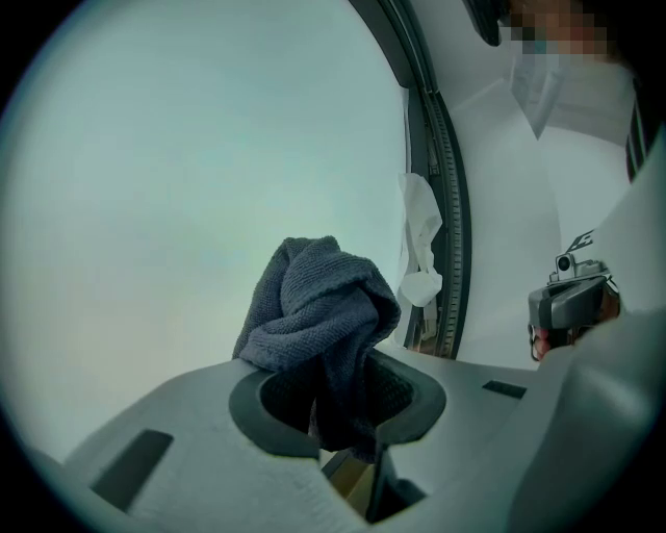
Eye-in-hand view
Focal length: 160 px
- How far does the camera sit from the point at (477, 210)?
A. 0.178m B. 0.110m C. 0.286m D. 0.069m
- C.
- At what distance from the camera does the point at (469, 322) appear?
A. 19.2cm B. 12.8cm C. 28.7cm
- C.
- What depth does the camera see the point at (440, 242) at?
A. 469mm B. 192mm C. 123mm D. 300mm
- D.
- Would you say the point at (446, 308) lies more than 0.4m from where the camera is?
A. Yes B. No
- B.
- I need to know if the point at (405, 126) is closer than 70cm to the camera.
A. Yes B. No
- A.
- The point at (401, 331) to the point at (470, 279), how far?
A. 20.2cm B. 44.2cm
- A.
